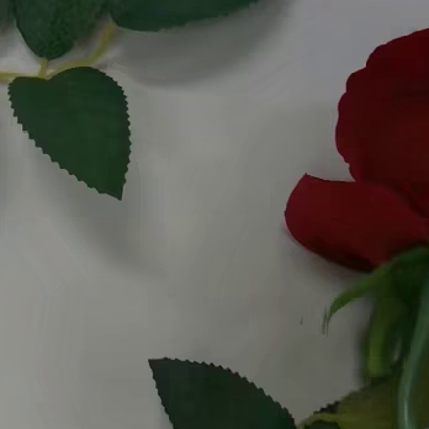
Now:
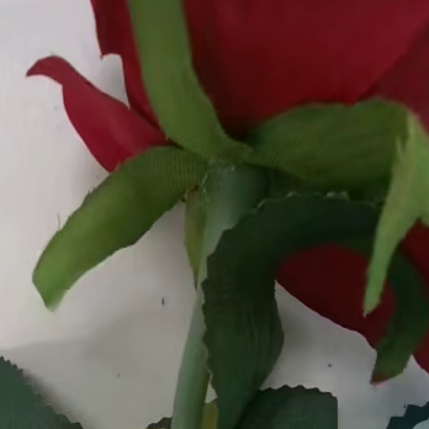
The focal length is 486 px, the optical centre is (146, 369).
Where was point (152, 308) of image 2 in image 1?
[293, 324]
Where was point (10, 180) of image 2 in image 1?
[206, 223]
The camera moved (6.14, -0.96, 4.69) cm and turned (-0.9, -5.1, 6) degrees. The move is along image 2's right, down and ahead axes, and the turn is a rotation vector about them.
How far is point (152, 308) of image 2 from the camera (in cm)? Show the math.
In image 1: (293, 324)
Lens distortion: small
Corrected for the turn = (293, 324) rotated by (0.9, 5.1, -6) degrees = (336, 297)
Shift in x = 336 - 152 = 184 px
Pixels from centre = 336 - 146 = 190 px
Depth = (focal length × move right - pixels from centre × move ahead) / shift = (486 × 6.14 - 190 × 4.69) / 184 = (2984.04 - 891.1) / 184 = 2092.94 / 184 = 11.4 cm
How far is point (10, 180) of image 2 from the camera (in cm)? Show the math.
In image 1: (206, 223)
Lens distortion: small
Corrected for the turn = (206, 223) rotated by (0.9, 5.1, -6) degrees = (234, 205)
Shift in x = 234 - 10 = 224 px
Pixels from centre = 234 - 146 = 88 px
Depth = (focal length × move right - pixels from centre × move ahead) / shift = (486 × 6.14 - 88 × 4.69) / 224 = (2984.04 - 412.72) / 224 = 2571.32 / 224 = 11.5 cm
